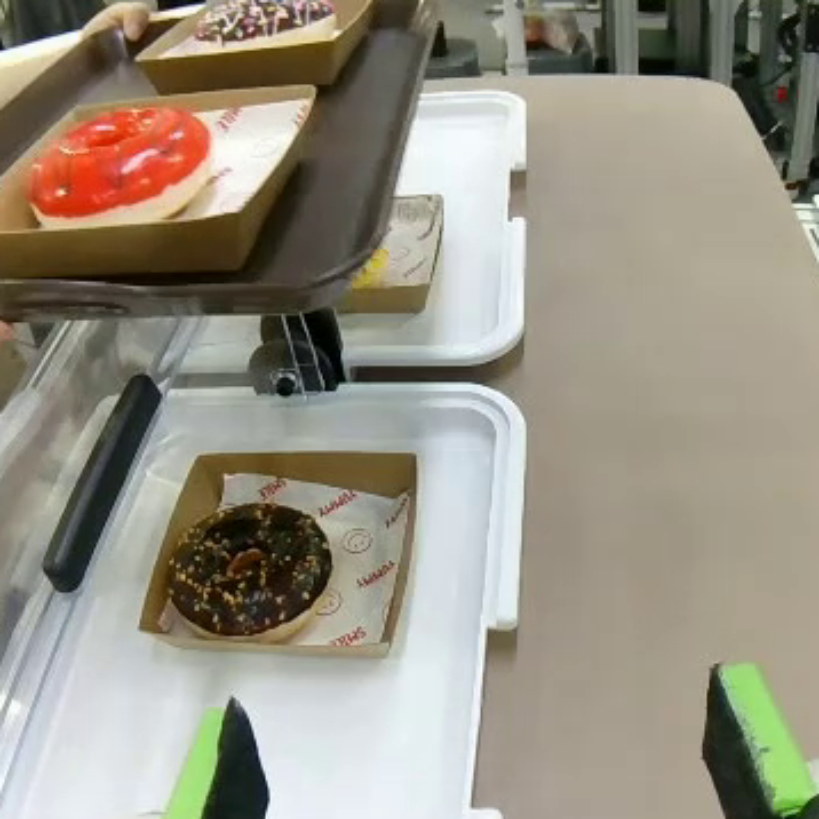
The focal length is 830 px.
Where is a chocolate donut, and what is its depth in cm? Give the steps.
Pixel: (252, 566)
Opposite edges: (170, 571), (330, 571)
Size in the image = 330 - 170 = 160 px
Actual size ≈ 9.0 cm
Depth = focal length * actual size / size in the image = 830 * 9.0 / 160 = 46.7 cm
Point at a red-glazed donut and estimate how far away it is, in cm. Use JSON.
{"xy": [136, 163], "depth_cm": 35.1}
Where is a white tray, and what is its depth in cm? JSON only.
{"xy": [465, 147], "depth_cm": 80.9}
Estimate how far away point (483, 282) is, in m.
0.645
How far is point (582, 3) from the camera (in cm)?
387.5
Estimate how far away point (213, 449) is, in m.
0.542
